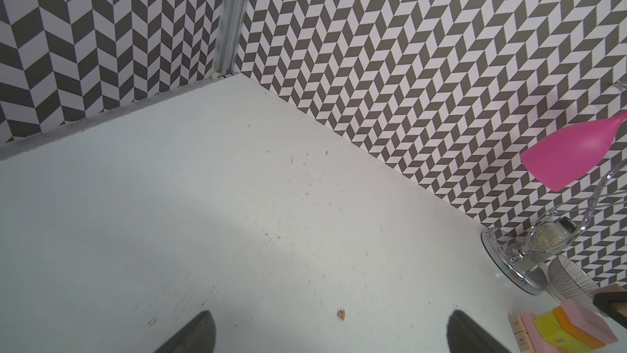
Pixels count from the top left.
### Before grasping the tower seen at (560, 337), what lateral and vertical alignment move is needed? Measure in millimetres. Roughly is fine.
331 mm right and 234 mm down in the end effector's frame.

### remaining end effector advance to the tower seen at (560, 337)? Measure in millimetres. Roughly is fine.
About 143 mm, forward only.

